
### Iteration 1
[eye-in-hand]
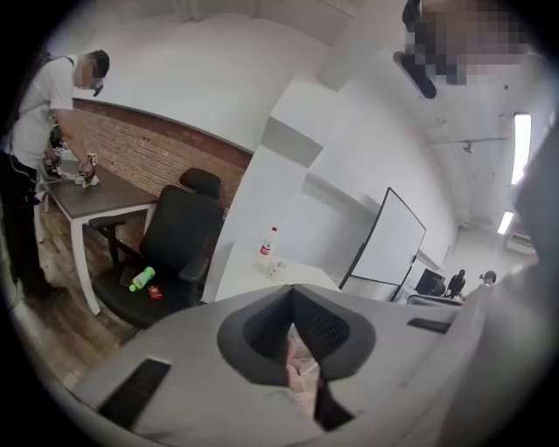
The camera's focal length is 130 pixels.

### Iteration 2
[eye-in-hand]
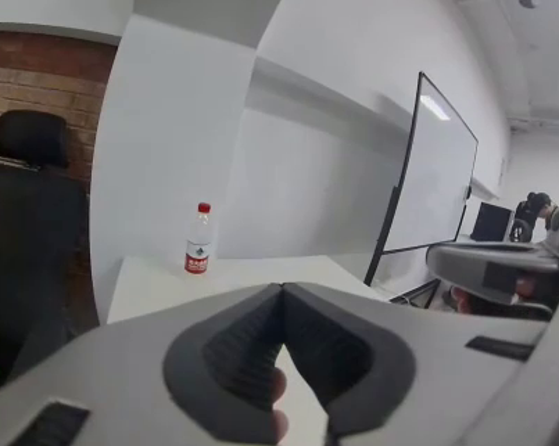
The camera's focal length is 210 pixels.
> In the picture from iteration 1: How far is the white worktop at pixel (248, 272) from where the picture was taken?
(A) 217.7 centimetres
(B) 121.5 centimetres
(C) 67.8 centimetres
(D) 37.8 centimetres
C
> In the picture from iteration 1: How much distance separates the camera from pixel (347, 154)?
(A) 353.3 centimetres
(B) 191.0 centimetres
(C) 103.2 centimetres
C

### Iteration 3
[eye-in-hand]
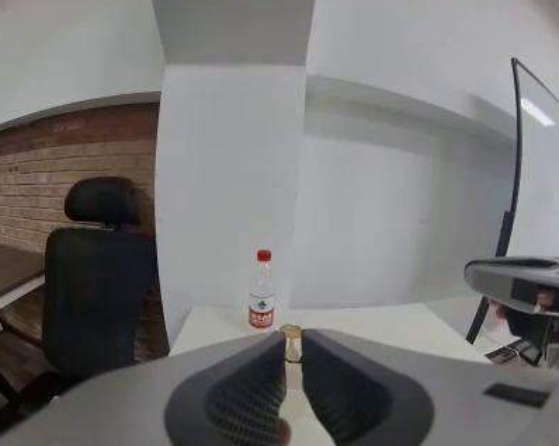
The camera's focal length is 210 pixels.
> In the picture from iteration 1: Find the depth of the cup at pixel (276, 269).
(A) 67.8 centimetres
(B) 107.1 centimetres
A
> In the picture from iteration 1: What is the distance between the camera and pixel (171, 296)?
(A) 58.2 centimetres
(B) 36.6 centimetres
A
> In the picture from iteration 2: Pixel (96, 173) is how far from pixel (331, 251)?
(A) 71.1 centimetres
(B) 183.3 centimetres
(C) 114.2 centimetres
C
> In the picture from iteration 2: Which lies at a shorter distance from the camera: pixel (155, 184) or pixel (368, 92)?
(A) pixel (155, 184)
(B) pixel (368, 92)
A
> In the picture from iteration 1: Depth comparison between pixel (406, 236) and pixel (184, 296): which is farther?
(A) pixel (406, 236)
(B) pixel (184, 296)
A
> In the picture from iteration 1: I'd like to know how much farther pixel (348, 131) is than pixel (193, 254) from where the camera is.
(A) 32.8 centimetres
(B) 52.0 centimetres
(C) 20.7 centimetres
C
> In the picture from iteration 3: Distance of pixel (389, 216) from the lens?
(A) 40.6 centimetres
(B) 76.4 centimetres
B
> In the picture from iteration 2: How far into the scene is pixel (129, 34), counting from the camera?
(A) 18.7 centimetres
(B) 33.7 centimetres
B
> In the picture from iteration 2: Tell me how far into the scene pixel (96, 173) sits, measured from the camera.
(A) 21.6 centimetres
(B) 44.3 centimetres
B
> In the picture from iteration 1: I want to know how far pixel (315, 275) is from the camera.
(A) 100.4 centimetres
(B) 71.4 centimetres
A
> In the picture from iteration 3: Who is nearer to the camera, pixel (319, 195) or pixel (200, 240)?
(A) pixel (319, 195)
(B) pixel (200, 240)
B
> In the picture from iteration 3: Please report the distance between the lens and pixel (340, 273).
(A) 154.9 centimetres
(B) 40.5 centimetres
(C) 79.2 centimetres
C
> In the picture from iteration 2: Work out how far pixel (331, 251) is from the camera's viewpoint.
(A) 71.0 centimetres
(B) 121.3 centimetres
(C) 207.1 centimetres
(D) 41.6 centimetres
B
